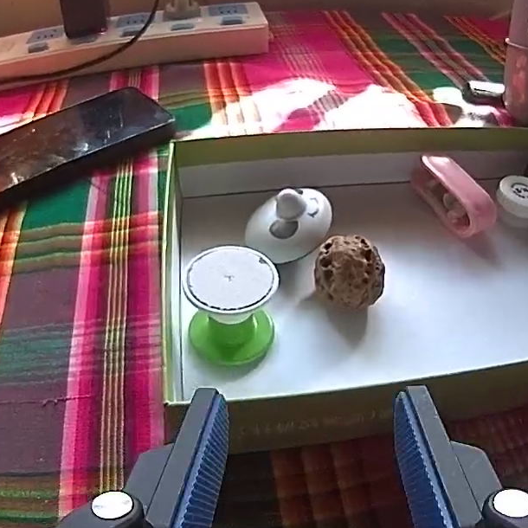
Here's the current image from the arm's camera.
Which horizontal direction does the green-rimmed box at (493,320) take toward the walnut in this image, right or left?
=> left
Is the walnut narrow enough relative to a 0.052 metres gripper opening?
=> Yes.
